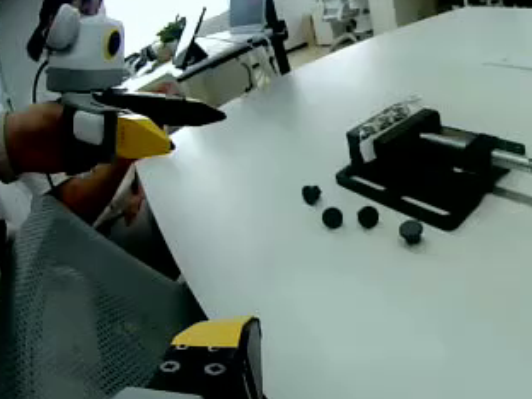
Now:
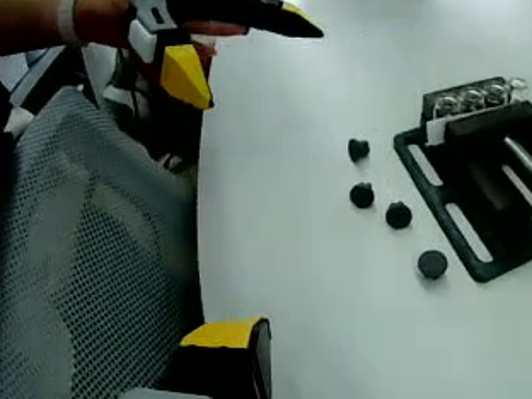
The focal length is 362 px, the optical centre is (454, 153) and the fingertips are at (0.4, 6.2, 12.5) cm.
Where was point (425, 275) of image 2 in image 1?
[407, 240]
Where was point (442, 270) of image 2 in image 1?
[419, 232]
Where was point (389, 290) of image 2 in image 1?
[385, 264]
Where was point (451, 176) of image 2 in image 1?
[391, 178]
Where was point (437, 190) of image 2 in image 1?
[386, 192]
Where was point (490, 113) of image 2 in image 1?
[401, 124]
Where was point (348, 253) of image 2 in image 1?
[337, 257]
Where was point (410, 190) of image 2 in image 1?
[365, 201]
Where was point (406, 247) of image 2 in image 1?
[382, 234]
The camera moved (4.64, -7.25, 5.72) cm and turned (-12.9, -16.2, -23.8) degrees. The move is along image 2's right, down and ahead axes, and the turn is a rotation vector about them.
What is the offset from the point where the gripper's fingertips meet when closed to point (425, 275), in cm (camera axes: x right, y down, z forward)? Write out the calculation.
In image 1: (407, 240)
Lens distortion: small
With the camera's turn undone = (407, 240) rotated by (12.9, 16.2, 23.8) degrees = (494, 154)
Shift in y = 154 − 275 = -121 px
Pixels from centre = 154 − 153 = 1 px
Depth = (focal length × move down − pixels from centre × move ahead) / shift = (362 × (-7.25) − 1 × 5.72) / (-121) = (-2624.5 − 5.72) / (-121) = -2630.22 / (-121) = 21.7 cm
Right of the camera ≈ -1.8 cm
Down from the camera ≈ 7.6 cm
From the fingertips = (right, down, depth) − fingertips = (-1.8, 7.6, 21.7) − (0.4, 6.2, 12.5) = (-2.2, 1.4, 9.2) cm
Between the fingers? no
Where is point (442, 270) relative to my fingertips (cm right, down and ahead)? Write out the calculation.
In image 1: (419, 232)
Lens distortion: small
With the camera's turn undone = (419, 232) rotated by (12.9, 16.2, 23.8) degrees = (507, 152)
Shift in y = 152 − 270 = -118 px
Pixels from centre = 152 − 153 = -1 px
Depth = (focal length × move down − pixels from centre × move ahead) / shift = (362 × (-7.25) − (-1) × 5.72) / (-118) = (-2624.5 − (-5.72)) / (-118) = -2618.78 / (-118) = 22.2 cm
Right of the camera ≈ -0.8 cm
Down from the camera ≈ 7.4 cm
From the fingertips = (right, down, depth) − fingertips = (-0.8, 7.4, 22.2) − (0.4, 6.2, 12.5) = (-1.2, 1.2, 9.7) cm
Between the fingers? no
